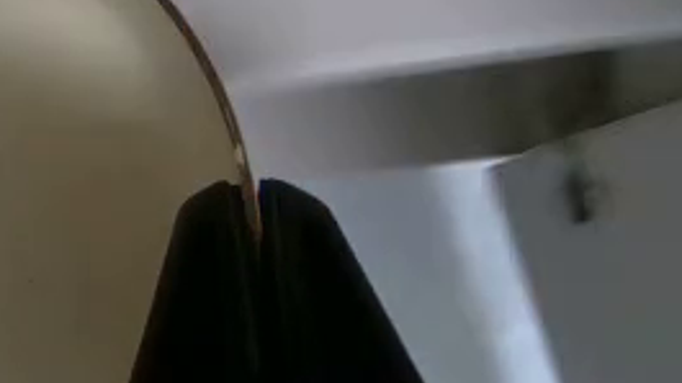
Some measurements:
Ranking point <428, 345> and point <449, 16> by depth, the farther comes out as point <428, 345>.
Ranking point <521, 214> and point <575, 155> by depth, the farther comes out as point <521, 214>.
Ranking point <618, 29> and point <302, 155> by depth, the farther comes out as point <302, 155>.
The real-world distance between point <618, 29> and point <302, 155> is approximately 29 centimeters.
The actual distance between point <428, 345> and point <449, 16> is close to 40 centimeters.
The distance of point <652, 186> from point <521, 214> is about 15 centimeters.
